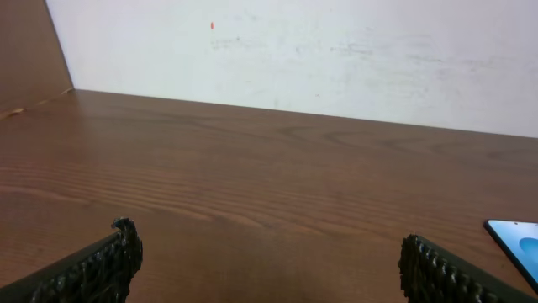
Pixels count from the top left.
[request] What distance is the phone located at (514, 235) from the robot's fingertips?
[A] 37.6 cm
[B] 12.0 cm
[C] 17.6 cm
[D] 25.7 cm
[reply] A
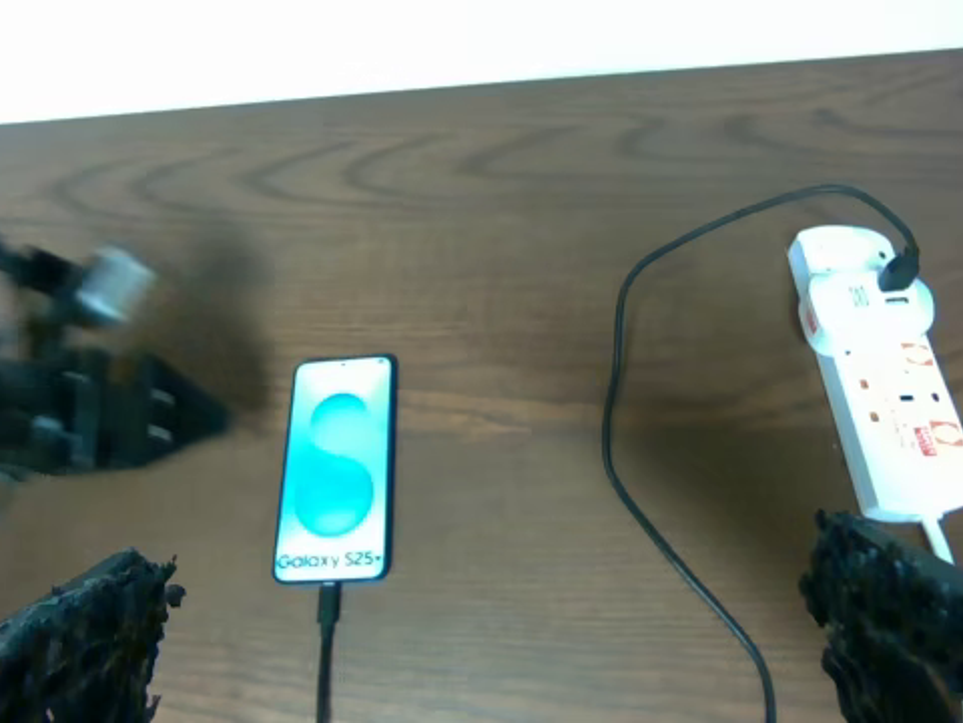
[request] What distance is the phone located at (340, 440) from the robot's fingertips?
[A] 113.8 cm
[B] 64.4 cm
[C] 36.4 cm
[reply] C
